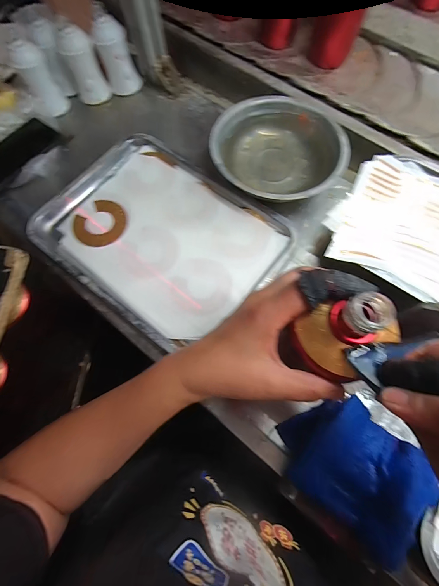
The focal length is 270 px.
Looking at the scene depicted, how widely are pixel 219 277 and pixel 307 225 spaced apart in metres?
0.165

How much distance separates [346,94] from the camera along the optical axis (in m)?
0.486

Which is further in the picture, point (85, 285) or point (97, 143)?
point (97, 143)

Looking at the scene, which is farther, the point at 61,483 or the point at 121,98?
the point at 121,98

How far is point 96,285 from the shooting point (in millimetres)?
377

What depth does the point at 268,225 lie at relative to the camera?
0.418 meters

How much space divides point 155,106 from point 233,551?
0.673 m

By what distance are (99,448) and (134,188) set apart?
0.375 metres

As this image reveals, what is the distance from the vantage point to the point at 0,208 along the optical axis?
442 millimetres

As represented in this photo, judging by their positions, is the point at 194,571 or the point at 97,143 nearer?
the point at 194,571

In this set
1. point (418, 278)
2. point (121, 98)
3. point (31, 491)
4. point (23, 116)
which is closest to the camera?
point (31, 491)

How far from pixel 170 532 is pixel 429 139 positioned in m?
0.631

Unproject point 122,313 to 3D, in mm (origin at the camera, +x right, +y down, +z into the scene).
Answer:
(-129, 28, 366)

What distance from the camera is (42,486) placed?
231mm

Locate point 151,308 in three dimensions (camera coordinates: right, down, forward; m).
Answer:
(-0.091, 0.020, 0.366)

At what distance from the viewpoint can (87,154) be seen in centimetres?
49.5

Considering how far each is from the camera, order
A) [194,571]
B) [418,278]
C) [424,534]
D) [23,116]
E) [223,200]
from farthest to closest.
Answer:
[23,116]
[223,200]
[418,278]
[424,534]
[194,571]

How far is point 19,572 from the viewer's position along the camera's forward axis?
0.192 metres

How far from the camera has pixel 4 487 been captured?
227mm

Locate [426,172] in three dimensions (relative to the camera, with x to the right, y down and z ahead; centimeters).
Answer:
(29.8, -17.3, 39.4)

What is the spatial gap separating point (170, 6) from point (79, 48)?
245 millimetres

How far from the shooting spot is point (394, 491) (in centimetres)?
28.0

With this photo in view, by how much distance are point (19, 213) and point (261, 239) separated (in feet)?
1.300
